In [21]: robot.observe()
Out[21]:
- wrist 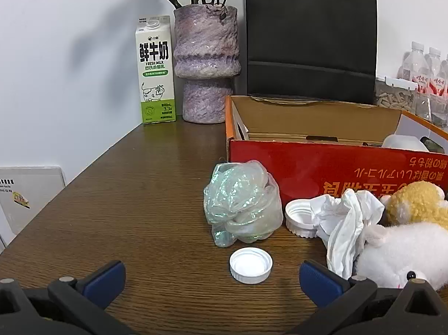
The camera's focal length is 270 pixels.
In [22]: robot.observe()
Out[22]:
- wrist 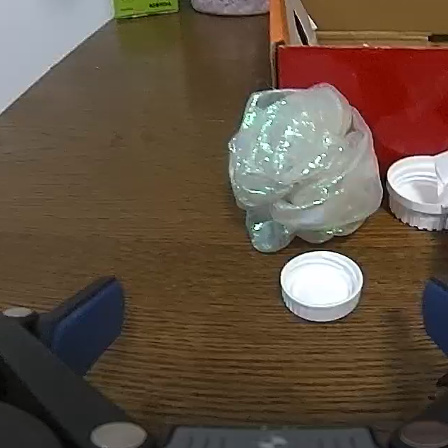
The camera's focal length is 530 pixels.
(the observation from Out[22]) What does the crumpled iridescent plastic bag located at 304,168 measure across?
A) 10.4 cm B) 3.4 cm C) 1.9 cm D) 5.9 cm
D)
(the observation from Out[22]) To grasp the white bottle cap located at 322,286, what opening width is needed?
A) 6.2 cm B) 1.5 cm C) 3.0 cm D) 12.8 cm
C)
